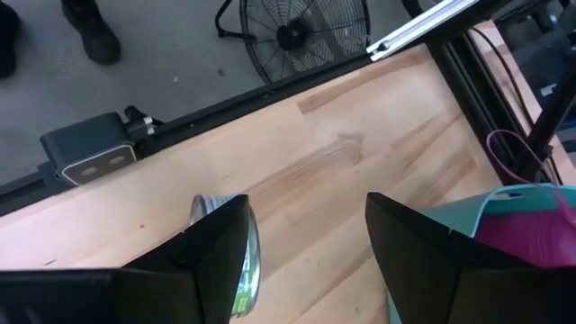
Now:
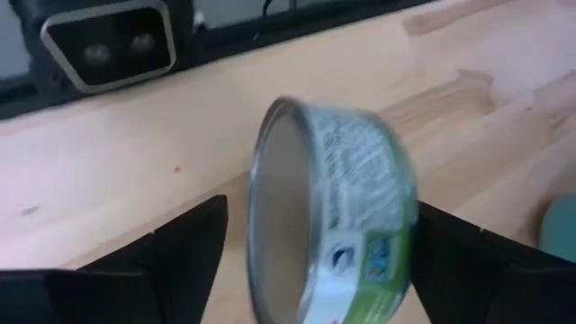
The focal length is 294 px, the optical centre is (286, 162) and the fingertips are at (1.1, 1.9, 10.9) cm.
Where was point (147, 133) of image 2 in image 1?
[119, 204]
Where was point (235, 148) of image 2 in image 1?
[178, 207]
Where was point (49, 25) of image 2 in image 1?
[65, 169]
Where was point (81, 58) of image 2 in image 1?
[79, 175]
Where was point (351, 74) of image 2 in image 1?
[260, 146]
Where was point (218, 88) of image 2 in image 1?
[166, 168]
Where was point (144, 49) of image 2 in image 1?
[117, 161]
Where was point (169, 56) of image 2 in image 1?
[133, 159]
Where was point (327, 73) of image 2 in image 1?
[243, 148]
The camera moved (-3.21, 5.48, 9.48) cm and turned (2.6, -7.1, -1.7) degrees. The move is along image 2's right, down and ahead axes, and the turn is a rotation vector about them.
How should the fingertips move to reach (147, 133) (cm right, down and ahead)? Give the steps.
Match in image 1: (119, 204)
Lens distortion: small
Corrected for the turn = (119, 204) rotated by (-2.6, 7.1, 1.7) degrees = (162, 211)
Parallax in y = 211 - 133 = 78 px
Pixels from centre = 211 - 162 = 49 px
Depth = (focal length * move down - pixels from centre * move ahead) / parallax = (294 * 5.48 - 49 * 9.48) / 78 = (1611.12 - 464.52) / 78 = 1146.6 / 78 = 14.7 cm
Right of the camera = (x - centre x) * depth / focal length = (147 - 286) * 14.7 / 294 = -7.0 cm
Down from the camera = (y - centre y) * depth / focal length = (133 - 162) * 14.7 / 294 = -1.4 cm
Offset = (right, down, depth) - fingertips = (-7.0, -1.4, 14.7) - (1.1, 1.9, 10.9) = (-8.1, -3.3, 3.8) cm
Is that point where the fingertips would close? no
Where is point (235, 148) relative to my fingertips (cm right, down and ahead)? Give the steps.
Match in image 1: (178, 207)
Lens distortion: small
Corrected for the turn = (178, 207) rotated by (-2.6, 7.1, 1.7) degrees = (216, 216)
Parallax in y = 216 - 148 = 68 px
Pixels from centre = 216 - 162 = 54 px
Depth = (focal length * move down - pixels from centre * move ahead) / parallax = (294 * 5.48 - 54 * 9.48) / 68 = (1611.12 - 511.92) / 68 = 1099.2 / 68 = 16.2 cm
Right of the camera = (x - centre x) * depth / focal length = (235 - 286) * 16.2 / 294 = -2.8 cm
Down from the camera = (y - centre y) * depth / focal length = (148 - 162) * 16.2 / 294 = -0.8 cm
Offset = (right, down, depth) - fingertips = (-2.8, -0.8, 16.2) - (1.1, 1.9, 10.9) = (-3.9, -2.7, 5.3) cm
Is that point where the fingertips would close? no
